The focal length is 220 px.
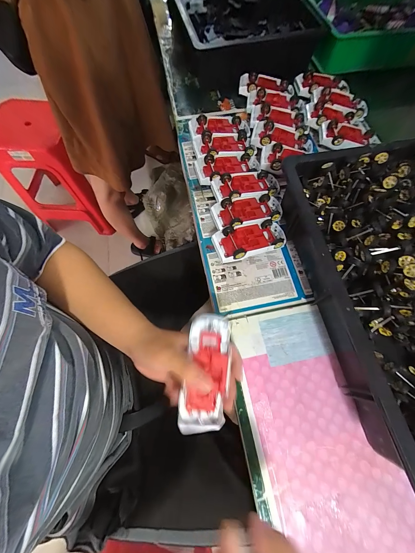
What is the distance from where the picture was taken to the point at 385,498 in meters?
0.254

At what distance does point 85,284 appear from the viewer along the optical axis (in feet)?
1.070

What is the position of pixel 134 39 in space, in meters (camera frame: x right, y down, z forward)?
(-0.146, -0.479, 0.464)

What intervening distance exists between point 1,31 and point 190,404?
2.433 ft

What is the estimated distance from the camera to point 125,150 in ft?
2.034

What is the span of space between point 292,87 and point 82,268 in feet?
2.062

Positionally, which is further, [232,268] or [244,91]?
[244,91]

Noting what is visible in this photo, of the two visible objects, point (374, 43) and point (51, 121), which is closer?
point (374, 43)

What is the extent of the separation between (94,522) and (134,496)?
0.066 meters

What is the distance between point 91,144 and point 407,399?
2.727 ft

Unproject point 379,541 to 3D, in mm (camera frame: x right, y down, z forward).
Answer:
(202, 312, 240)

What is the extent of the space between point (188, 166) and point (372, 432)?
1.744 ft

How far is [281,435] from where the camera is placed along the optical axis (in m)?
0.284

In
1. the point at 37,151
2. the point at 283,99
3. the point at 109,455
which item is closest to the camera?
the point at 109,455

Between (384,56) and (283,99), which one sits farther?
(384,56)

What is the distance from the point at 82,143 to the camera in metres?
0.602

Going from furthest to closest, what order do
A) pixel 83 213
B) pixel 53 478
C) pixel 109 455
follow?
1. pixel 83 213
2. pixel 109 455
3. pixel 53 478

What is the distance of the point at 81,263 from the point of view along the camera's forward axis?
1.131 ft

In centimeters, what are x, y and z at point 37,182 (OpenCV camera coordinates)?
(-91.3, -50.6, 122.9)

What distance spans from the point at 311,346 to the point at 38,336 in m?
0.358

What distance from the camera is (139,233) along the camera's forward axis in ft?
3.433

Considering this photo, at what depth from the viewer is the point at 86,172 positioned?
2.323 ft

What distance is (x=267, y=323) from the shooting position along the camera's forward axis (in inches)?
13.51
